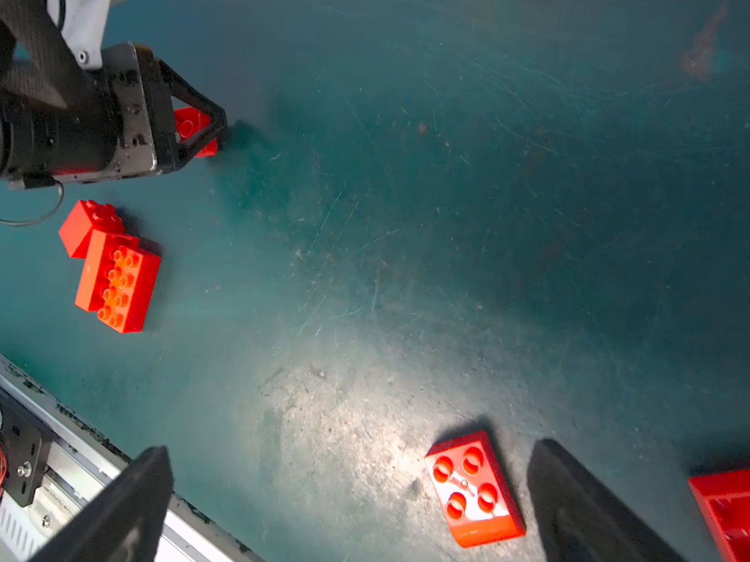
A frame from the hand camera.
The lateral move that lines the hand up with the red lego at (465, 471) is 6.6 centimeters right.
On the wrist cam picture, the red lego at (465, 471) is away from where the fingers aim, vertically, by 8.8 centimeters down.
